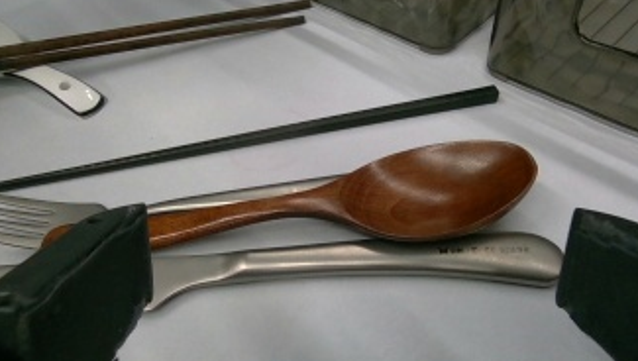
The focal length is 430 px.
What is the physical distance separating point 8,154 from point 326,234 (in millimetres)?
173

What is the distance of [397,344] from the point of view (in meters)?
0.130

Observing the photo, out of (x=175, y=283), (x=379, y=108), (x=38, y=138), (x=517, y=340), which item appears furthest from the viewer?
(x=38, y=138)

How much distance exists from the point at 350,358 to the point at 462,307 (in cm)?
3.9

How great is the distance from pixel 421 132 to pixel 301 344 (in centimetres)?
10.1

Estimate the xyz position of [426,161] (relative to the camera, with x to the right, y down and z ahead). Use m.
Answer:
(0.038, -0.006, 0.150)

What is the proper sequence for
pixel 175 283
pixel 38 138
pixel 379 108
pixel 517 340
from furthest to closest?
pixel 38 138, pixel 379 108, pixel 175 283, pixel 517 340

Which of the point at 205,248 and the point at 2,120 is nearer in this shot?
the point at 205,248

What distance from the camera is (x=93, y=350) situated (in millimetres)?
63

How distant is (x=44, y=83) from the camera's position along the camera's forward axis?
23.4cm

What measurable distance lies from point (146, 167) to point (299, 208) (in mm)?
85

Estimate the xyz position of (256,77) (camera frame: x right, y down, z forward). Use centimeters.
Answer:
(-3.3, -5.4, 22.4)

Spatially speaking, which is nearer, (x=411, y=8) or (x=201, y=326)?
(x=201, y=326)

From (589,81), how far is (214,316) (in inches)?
6.56

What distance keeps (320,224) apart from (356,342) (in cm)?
4.5

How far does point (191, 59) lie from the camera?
0.244 meters

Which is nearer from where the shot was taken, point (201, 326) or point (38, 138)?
point (201, 326)

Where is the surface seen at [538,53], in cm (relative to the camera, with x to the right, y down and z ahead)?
(9.0, -5.2, 17.7)

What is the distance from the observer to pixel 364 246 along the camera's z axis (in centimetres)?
14.7

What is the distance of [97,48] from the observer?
246mm

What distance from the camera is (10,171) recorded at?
20.4 centimetres

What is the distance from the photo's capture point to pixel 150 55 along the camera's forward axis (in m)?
0.252

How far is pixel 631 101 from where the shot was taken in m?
0.162
